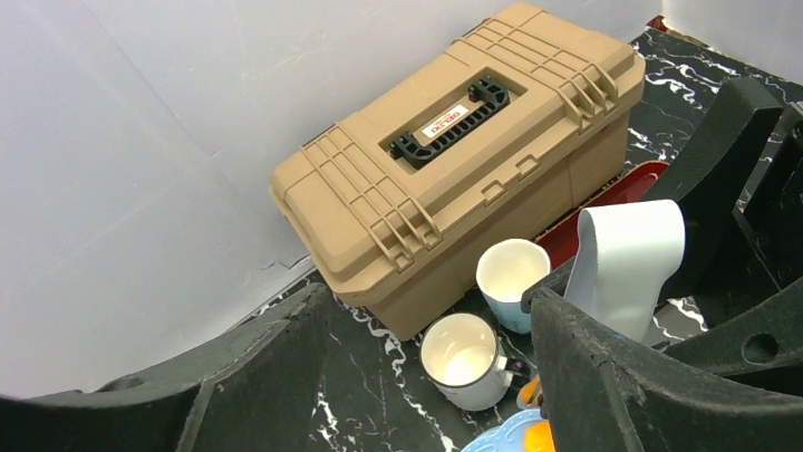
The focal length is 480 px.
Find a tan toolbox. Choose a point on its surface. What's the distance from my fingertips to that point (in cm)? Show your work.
Where the fingertips would meet: pixel (428, 294), depth ≈ 14.9 cm
Tan toolbox: pixel (363, 193), depth ≈ 52.2 cm
Ahead = object depth − fingertip depth = 52.2 − 14.9 = 37.3 cm
Right of the fingertips ≈ -7.7 cm
Down from the fingertips ≈ -6.4 cm
Distance = √(ahead² + right² + down²) = √(37.3² + (-7.7)² + (-6.4)²) = 38.6 cm
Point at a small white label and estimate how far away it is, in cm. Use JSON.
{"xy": [446, 124], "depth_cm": 57.6}
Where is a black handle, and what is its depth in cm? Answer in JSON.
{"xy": [487, 95], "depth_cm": 56.4}
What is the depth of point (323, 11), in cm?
60.3
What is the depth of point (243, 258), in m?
0.732
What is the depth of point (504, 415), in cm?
55.9
